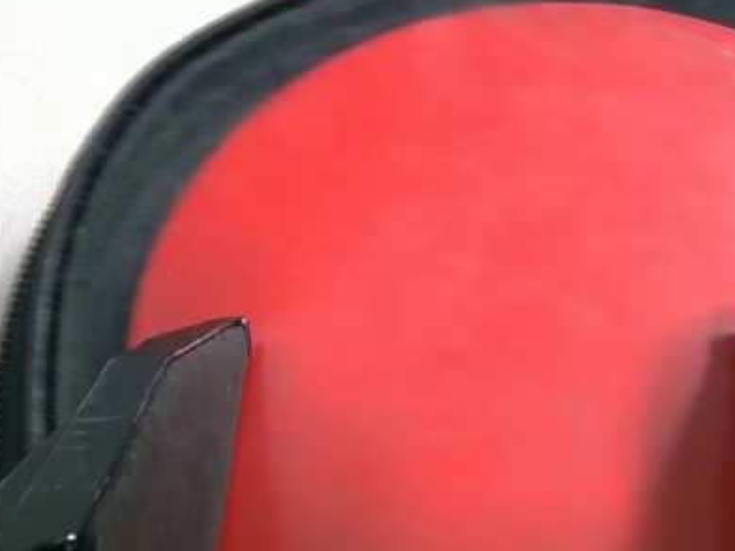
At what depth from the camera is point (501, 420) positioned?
10.1 cm

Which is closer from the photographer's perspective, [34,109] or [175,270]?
[175,270]

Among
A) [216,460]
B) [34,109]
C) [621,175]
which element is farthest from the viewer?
[34,109]

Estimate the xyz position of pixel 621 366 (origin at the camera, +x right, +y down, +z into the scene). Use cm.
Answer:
(3.7, 1.3, 10.4)

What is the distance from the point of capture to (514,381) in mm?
103

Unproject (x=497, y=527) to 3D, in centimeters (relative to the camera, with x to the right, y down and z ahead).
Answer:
(1.7, 3.2, 9.4)

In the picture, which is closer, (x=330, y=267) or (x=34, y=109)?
(x=330, y=267)

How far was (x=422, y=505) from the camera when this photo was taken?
0.10m

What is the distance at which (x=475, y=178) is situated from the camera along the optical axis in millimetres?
121

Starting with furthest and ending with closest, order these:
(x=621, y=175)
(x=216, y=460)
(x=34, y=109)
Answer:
1. (x=34, y=109)
2. (x=621, y=175)
3. (x=216, y=460)

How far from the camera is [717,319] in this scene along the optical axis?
0.353 ft

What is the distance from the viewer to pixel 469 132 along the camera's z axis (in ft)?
0.42

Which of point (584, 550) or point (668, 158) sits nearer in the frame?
point (584, 550)

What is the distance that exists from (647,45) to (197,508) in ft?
0.38

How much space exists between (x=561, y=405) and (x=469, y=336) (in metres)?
0.02

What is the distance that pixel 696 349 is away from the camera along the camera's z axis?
0.10m

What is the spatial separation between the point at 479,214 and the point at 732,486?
53mm

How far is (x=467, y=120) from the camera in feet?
0.42

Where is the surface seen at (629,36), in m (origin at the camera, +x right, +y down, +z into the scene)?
(0.051, -0.047, 0.140)

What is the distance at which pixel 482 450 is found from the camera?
0.325 ft

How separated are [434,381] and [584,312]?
0.082 ft

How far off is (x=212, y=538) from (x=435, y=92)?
0.276 feet

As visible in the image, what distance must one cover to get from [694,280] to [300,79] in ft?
0.25
